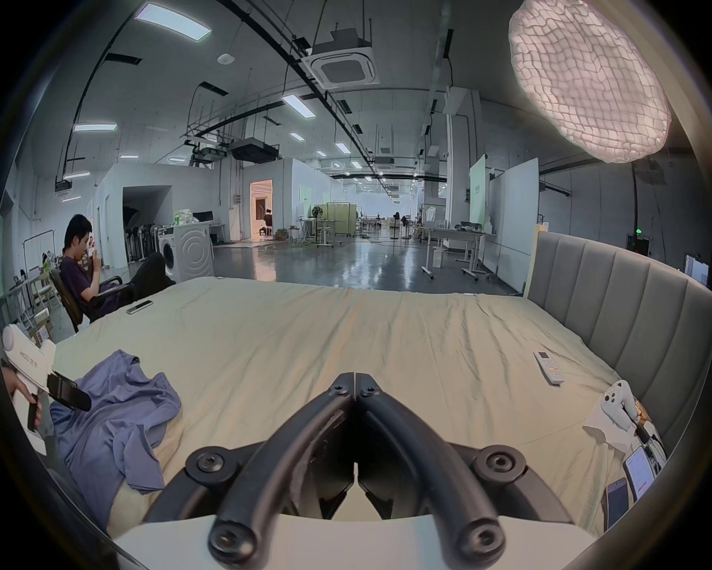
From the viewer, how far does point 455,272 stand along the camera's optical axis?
332.4 centimetres

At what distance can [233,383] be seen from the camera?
37.1 cm

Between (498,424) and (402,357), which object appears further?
(402,357)

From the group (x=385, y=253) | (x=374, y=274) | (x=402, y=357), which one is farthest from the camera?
(x=385, y=253)

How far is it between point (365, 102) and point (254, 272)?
6.156m

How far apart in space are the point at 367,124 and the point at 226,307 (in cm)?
783.7

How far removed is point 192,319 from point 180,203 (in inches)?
283.43

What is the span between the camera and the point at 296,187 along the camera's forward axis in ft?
21.524

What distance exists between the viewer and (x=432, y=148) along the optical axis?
18.898ft

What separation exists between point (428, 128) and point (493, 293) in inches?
239.89

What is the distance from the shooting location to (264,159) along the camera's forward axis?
618.4 cm

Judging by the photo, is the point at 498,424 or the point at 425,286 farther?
the point at 425,286

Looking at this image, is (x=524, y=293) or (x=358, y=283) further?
(x=358, y=283)

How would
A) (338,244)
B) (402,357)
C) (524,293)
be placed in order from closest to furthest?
(402,357), (524,293), (338,244)

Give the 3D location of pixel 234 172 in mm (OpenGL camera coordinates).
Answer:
(-4401, 4087, -6108)

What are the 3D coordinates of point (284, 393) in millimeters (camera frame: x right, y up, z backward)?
(-142, -214, -365)

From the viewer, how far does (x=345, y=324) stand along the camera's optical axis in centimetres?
65.3

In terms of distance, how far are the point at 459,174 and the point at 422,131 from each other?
2398mm

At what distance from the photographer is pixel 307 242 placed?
618.5 cm

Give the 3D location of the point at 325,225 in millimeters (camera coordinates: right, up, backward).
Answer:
(-879, 1707, -5786)

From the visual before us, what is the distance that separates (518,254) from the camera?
227.0cm

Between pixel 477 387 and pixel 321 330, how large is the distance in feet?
1.462

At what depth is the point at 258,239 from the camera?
22.576 ft
